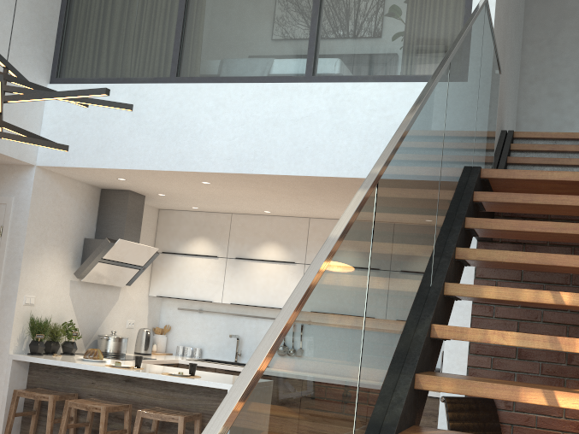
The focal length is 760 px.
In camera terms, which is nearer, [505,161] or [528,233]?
[528,233]

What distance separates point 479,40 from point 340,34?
5.87 feet

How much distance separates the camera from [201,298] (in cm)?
791

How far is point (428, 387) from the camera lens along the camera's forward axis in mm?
2494

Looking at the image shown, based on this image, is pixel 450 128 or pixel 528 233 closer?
pixel 450 128

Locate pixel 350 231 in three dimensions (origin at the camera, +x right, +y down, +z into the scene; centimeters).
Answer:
(15, 4, 181)

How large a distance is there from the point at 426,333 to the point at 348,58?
3306 mm

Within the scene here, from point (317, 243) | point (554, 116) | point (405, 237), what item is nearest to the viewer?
point (405, 237)

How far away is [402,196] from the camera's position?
93.1 inches

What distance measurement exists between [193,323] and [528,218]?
14.3ft

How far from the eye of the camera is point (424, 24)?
5.45m

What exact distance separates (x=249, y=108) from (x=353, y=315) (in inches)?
159

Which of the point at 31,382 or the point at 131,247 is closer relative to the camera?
the point at 31,382

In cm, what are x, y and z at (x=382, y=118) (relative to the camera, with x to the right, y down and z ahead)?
(66, -70, 539)

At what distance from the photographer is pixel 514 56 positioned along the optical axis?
7186 mm

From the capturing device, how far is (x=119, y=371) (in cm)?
575

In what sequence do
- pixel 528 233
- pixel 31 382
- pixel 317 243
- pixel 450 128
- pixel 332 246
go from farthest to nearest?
pixel 317 243 > pixel 31 382 > pixel 528 233 > pixel 450 128 > pixel 332 246

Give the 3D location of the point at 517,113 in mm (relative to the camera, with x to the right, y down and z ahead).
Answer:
(2753, -1251, 9146)

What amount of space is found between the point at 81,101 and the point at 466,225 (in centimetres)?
182

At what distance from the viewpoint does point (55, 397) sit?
5.76m

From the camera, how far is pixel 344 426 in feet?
6.10

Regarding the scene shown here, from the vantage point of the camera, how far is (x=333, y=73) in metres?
5.62

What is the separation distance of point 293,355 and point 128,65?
16.9ft
